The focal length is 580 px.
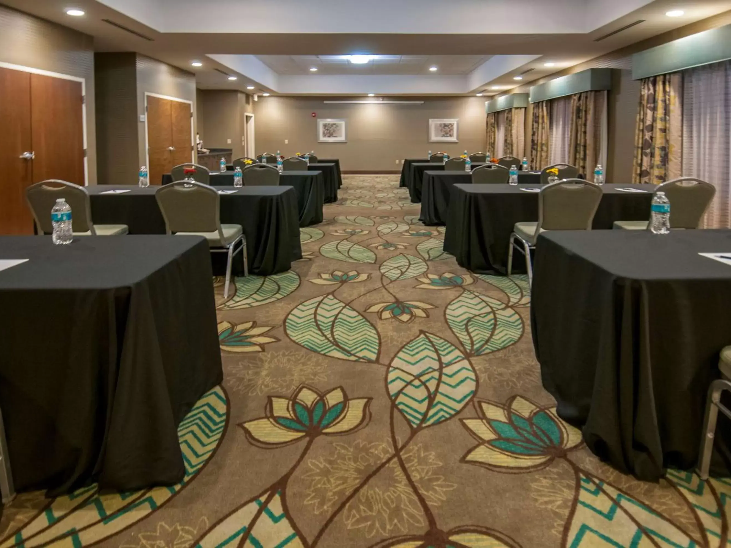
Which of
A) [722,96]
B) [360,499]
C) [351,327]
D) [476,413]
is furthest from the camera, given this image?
[722,96]

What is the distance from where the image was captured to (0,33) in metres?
6.25

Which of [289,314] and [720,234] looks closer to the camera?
[720,234]

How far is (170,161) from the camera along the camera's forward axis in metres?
11.0

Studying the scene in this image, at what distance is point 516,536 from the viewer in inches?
66.9

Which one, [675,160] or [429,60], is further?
[429,60]

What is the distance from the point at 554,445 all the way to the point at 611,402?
0.37 meters

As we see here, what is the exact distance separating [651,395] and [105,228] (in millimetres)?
4192

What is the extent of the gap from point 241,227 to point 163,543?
3.25 meters

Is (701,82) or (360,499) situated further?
(701,82)

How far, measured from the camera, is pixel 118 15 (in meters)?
6.65

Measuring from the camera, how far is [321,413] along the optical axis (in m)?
2.50

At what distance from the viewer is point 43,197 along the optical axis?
423 cm

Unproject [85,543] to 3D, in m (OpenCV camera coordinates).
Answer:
(-0.81, 0.78, 1.70)

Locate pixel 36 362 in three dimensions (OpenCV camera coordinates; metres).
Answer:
(-1.03, 0.28, 1.83)

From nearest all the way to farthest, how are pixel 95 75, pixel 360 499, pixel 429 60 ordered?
pixel 360 499, pixel 95 75, pixel 429 60

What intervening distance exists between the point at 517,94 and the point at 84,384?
546 inches

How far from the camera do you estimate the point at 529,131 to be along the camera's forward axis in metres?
13.8

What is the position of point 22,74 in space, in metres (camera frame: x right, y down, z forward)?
(-3.86, -2.25, 6.60)

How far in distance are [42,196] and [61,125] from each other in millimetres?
3804

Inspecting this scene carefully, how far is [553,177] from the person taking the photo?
582cm

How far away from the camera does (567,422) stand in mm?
2375

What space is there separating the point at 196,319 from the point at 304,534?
107 centimetres
